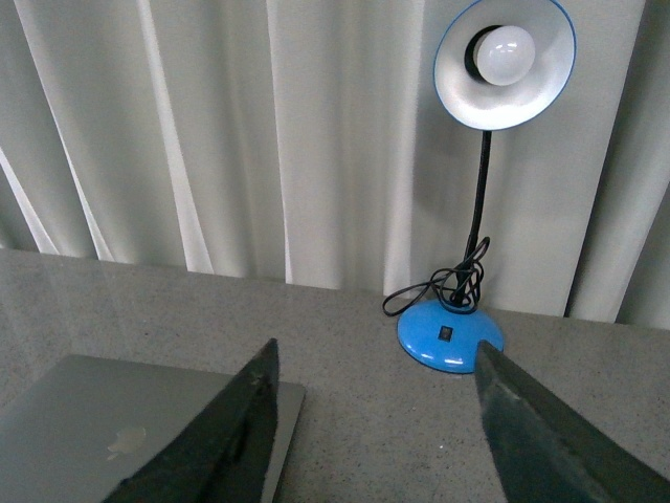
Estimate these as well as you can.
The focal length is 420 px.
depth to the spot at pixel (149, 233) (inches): 28.4
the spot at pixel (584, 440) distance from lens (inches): 2.7
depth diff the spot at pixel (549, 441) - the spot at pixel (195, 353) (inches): -18.2
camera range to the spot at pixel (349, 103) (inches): 21.6
